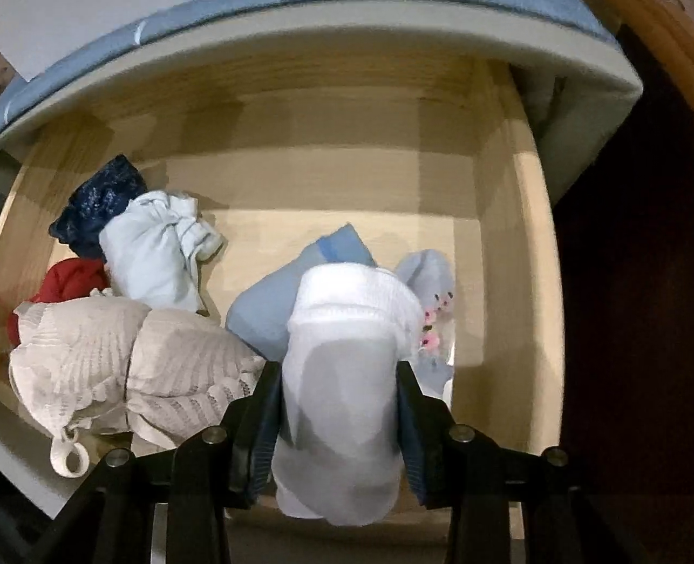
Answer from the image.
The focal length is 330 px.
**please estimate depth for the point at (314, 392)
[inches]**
The camera is 4.0 inches from the point at (314, 392).

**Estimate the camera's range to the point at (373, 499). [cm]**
It's roughly 9.5 centimeters from the lens.

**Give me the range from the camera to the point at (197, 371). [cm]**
It's 11.6 centimeters away.

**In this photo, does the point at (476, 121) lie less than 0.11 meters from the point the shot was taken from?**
No.

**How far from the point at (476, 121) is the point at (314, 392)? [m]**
Around 0.216 meters.

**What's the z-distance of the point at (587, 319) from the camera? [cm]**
Roughly 18.8 centimeters.

